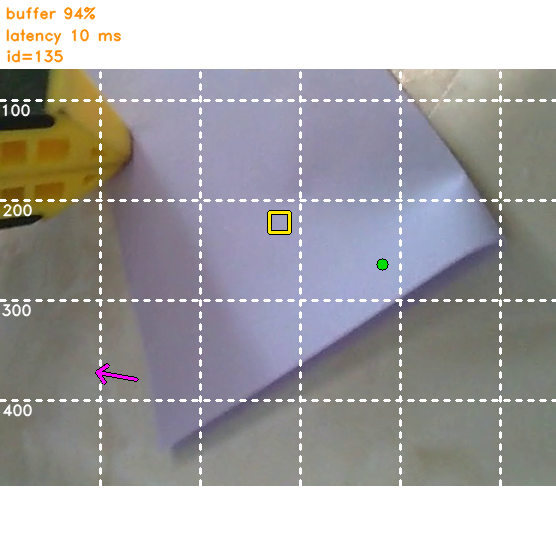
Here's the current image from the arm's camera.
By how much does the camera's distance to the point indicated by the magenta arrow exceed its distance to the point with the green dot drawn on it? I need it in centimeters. 5.8 cm
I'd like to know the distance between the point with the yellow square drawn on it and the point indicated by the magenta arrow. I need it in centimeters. 8.3 cm
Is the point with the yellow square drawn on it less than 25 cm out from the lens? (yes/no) yes
